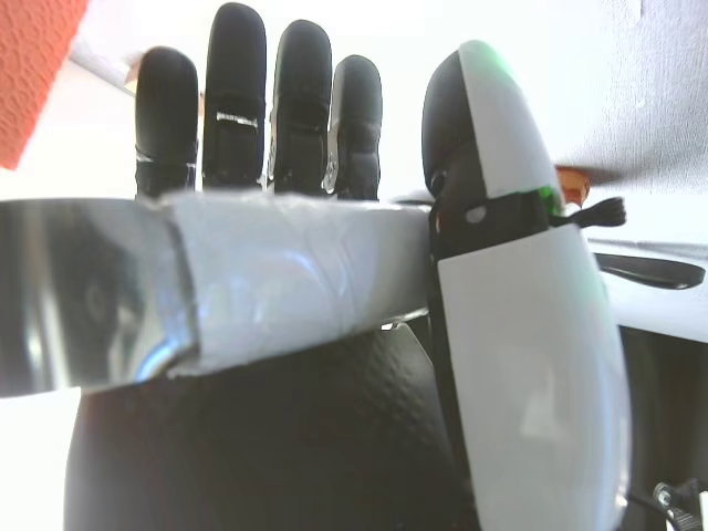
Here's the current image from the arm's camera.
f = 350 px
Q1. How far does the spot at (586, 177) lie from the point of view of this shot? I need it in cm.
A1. roughly 18.9 centimetres

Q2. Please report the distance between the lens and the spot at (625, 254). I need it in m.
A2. roughly 0.263 metres

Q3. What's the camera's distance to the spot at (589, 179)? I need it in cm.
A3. roughly 19.1 centimetres

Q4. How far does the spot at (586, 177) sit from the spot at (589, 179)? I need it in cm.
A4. roughly 0.3 centimetres

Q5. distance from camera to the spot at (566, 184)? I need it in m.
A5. roughly 0.188 metres

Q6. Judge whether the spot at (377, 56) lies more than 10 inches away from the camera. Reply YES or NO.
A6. NO

